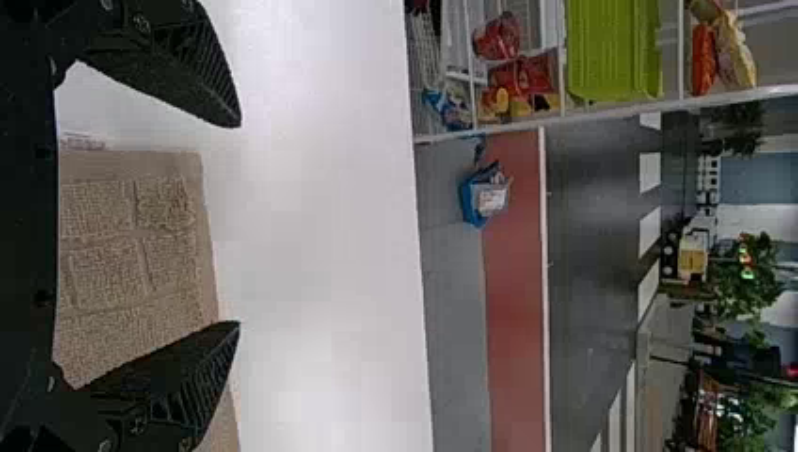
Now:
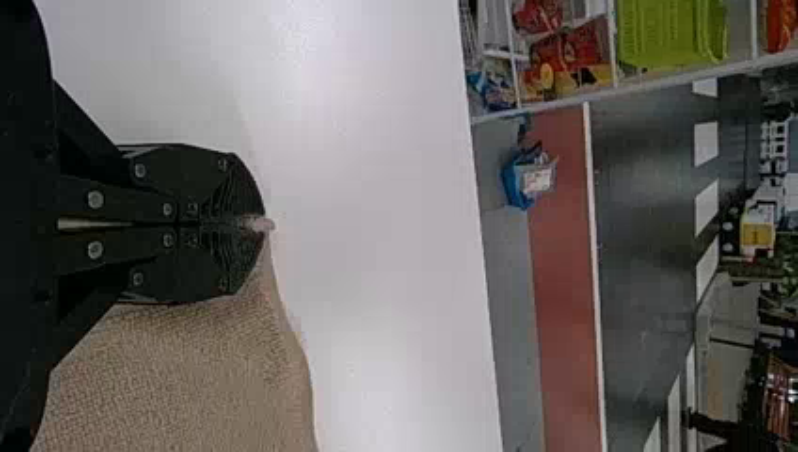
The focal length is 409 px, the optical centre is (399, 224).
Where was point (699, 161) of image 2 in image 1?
[643, 188]
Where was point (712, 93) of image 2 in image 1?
[656, 126]
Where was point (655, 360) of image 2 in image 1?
[599, 376]
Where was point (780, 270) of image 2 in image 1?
[711, 293]
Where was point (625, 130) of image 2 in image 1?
[577, 156]
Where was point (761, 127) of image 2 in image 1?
[698, 160]
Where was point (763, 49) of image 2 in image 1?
[688, 92]
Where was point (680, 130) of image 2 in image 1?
[627, 159]
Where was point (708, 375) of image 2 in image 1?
[647, 391]
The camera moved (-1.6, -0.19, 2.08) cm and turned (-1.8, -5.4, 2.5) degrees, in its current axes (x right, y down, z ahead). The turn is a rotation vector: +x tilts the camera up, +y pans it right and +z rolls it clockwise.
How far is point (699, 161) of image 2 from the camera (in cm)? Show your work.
In image 1: (643, 188)
Lens distortion: small
Corrected for the turn = (643, 188) rotated by (1.8, 5.4, -2.5) degrees = (697, 160)
Disparity in x = 697 - 699 = -2 px, too small to triangulate
Estimated depth: about 533.0 cm
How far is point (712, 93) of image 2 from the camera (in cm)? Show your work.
In image 1: (656, 126)
Lens distortion: small
Corrected for the turn = (656, 126) rotated by (1.8, 5.4, -2.5) degrees = (711, 92)
Disparity in x = 711 - 712 = -1 px, too small to triangulate
Estimated depth: about 594.8 cm
